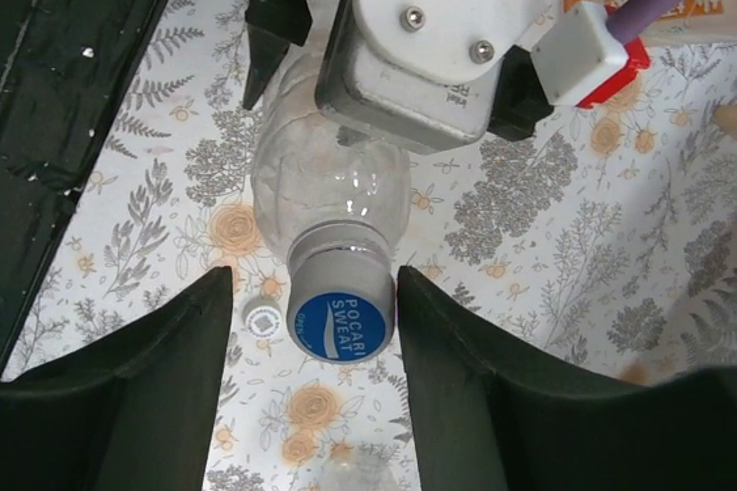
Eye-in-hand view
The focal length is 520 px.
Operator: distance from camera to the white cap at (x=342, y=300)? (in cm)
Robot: 13.4 centimeters.
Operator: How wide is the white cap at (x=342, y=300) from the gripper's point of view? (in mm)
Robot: 28 millimeters.
